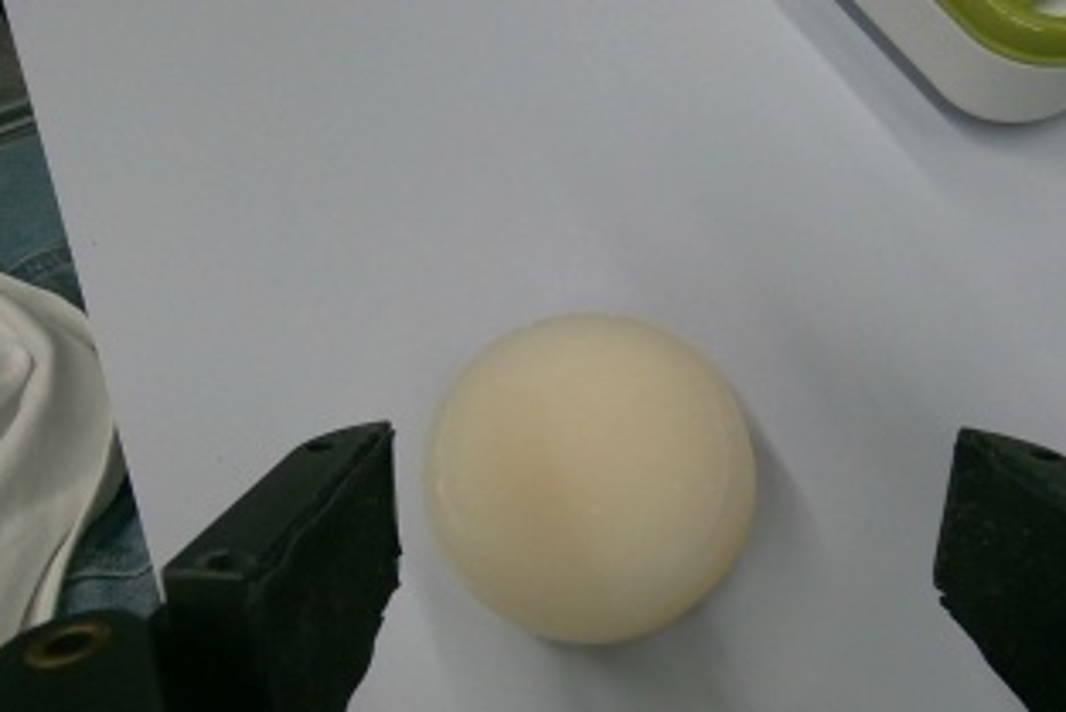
(1) How wide is the round cream soap bar from the gripper's point of view?
A) 9 cm B) 6 cm
Solution: B
